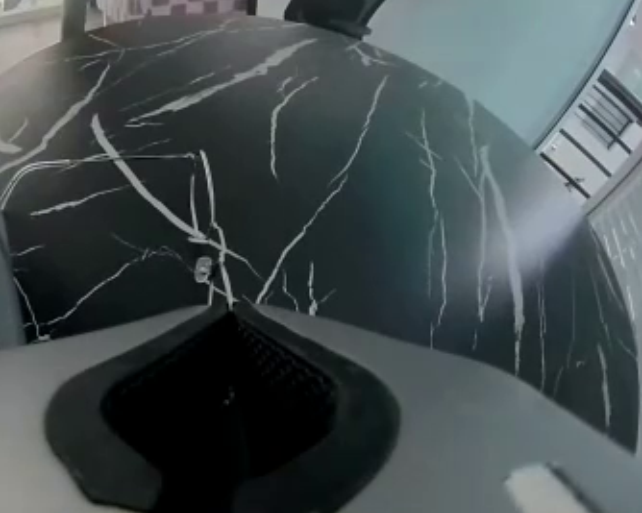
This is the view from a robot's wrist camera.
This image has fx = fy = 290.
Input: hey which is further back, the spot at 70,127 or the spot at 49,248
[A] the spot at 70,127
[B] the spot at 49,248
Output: [A] the spot at 70,127
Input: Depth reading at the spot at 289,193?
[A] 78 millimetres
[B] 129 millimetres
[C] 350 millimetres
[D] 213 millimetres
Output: [D] 213 millimetres
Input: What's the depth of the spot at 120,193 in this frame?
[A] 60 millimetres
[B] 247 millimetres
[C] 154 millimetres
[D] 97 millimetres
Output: [C] 154 millimetres
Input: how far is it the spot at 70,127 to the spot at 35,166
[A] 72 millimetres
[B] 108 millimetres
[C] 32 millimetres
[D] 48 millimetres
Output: [D] 48 millimetres
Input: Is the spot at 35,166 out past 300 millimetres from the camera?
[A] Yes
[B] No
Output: [B] No
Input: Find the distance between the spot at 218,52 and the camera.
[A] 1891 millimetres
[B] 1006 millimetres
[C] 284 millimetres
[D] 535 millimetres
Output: [C] 284 millimetres
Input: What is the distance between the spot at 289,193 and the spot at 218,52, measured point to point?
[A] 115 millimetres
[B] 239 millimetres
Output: [B] 239 millimetres
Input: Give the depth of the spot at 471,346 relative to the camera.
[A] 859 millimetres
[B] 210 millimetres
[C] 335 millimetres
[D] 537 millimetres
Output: [B] 210 millimetres
